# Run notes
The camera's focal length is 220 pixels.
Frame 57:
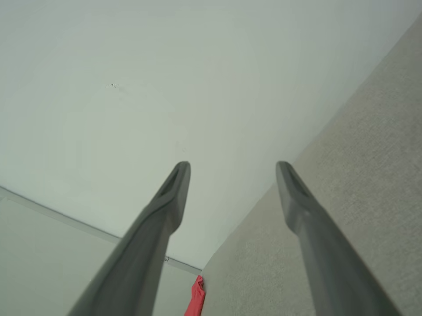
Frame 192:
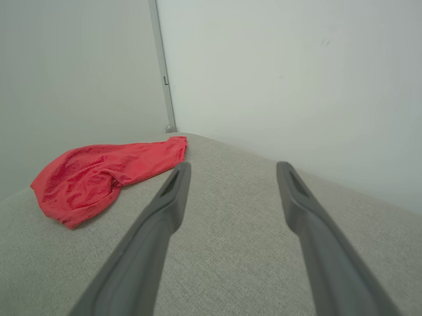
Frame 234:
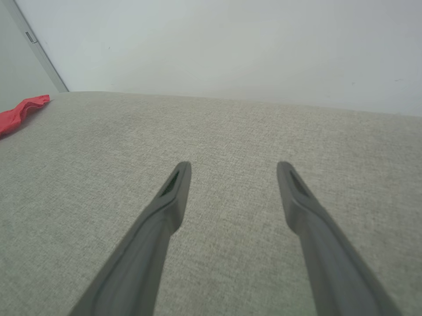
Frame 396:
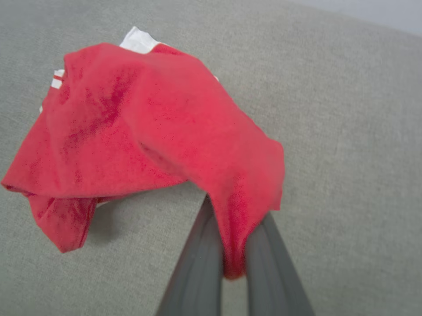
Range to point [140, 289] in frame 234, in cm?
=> 5.9
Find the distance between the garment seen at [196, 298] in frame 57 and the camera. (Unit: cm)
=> 58.0
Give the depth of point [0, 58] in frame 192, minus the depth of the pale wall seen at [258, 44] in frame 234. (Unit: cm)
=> 18.0
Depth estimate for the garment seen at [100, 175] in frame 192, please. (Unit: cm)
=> 39.1
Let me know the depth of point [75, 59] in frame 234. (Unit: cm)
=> 72.9
